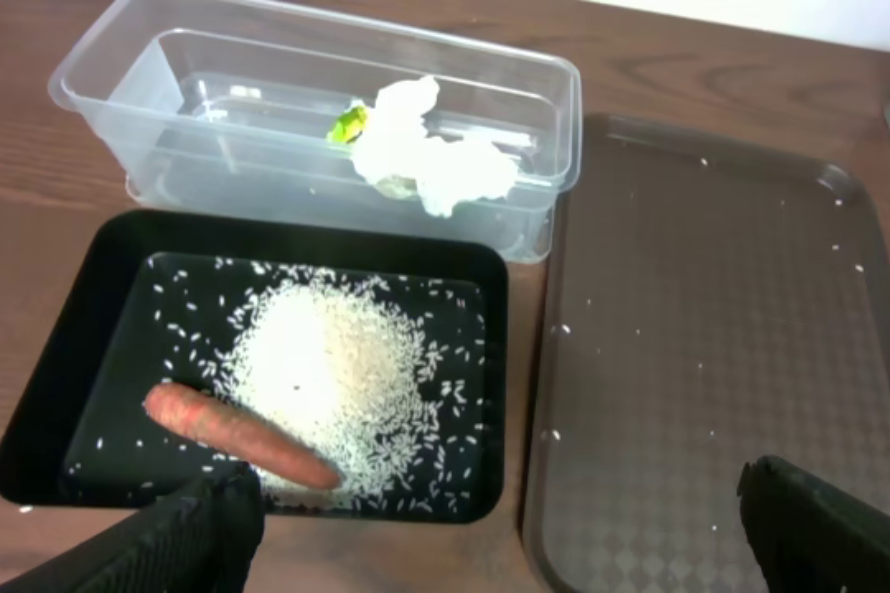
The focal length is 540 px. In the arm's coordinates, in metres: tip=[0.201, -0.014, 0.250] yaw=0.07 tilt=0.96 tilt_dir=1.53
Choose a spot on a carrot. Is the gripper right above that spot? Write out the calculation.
Carrot: pixel (239, 435)
Going straight down, the gripper lands at: (425, 555)
Offset right in the image ~ -0.114 m
Offset up in the image ~ 0.061 m
Image right, in the arm's axes = (cos(yaw), sin(yaw)) = (cos(0.07), sin(0.07)) = (0.998, 0.070)
Image up, in the arm's axes = (-sin(yaw), cos(yaw)) = (-0.070, 0.998)
Move = offset right * image right + offset up * image up = -0.114 * (0.998, 0.070) + 0.061 * (-0.070, 0.998) = (-0.118, 0.053) m
New position = tip + move = (0.201, -0.014) + (-0.118, 0.053) = (0.083, 0.039) m
Length of the move = sqrt((-0.118)**2 + 0.053**2) = 0.129 m
Lined up (within 0.02 m)? 0.129 >= 0.02, so no
